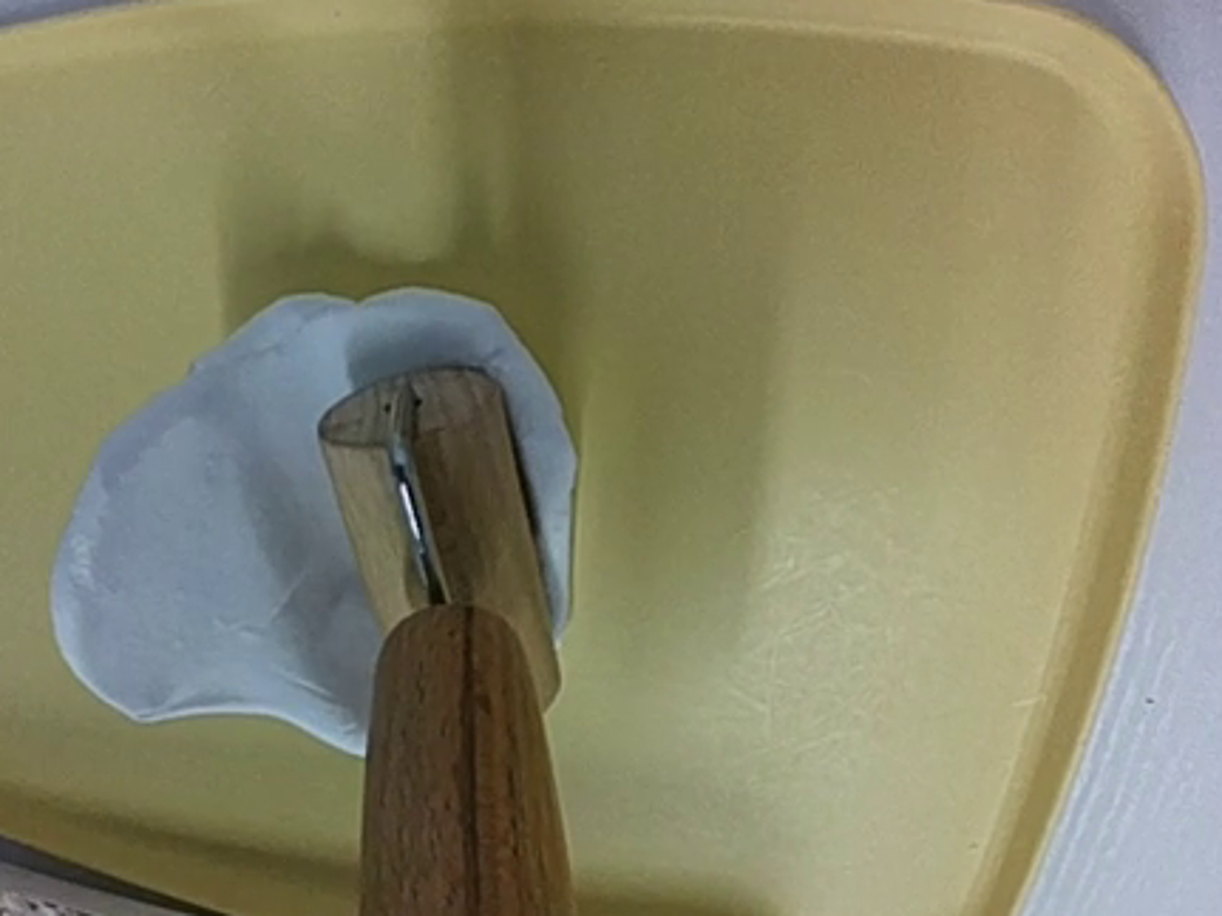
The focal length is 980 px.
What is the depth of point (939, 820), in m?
0.190
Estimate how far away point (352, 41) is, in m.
0.166
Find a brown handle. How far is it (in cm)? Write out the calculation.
Position in the image: (463, 860)
Endpoints: (362, 907), (572, 903)
Apparent size = sqrt((572 - 362)^2 + (907 - 903)^2) = 210 px
Physical size: about 2.3 cm
Depth = focal length * physical size / apparent size = 980 * 2.3 / 210 = 10.7 cm
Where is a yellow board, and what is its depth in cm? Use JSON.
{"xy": [837, 250], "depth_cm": 15.6}
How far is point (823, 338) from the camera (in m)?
0.163
